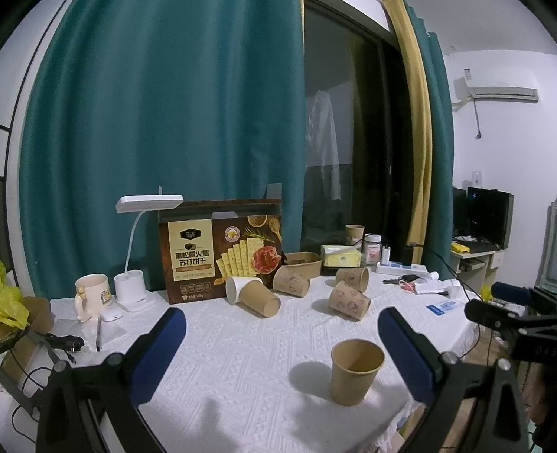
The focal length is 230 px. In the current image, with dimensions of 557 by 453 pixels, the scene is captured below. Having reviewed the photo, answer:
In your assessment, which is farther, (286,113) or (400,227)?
(400,227)

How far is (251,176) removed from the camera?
0.71m

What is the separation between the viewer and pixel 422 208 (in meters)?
1.06

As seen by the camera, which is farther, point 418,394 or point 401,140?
point 401,140

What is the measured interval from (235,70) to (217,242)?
561 millimetres

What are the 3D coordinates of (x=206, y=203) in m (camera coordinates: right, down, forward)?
(-0.177, -0.059, 0.542)

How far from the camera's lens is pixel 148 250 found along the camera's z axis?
1.937ft

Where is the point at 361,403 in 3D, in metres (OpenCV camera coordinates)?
(0.121, 0.253, 0.239)

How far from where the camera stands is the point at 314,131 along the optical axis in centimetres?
158.6

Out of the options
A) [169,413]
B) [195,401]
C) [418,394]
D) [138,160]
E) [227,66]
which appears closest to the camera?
[418,394]

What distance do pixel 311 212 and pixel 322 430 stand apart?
1497 millimetres

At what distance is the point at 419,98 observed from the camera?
36.99 inches

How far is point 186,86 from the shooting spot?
0.54 meters

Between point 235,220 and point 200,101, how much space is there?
0.37 m

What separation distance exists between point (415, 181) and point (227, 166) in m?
0.97

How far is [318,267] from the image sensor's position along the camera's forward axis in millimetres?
732

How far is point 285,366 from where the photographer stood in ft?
1.10

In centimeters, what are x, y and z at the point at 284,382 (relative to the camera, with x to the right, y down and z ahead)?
(0.9, 24.2, 29.7)

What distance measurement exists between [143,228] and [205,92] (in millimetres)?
436

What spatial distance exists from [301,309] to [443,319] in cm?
37.0

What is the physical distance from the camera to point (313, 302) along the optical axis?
569 millimetres

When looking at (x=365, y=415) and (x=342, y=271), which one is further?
(x=342, y=271)

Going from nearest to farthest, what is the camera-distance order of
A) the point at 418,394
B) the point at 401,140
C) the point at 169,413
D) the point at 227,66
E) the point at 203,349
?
the point at 418,394
the point at 169,413
the point at 203,349
the point at 227,66
the point at 401,140
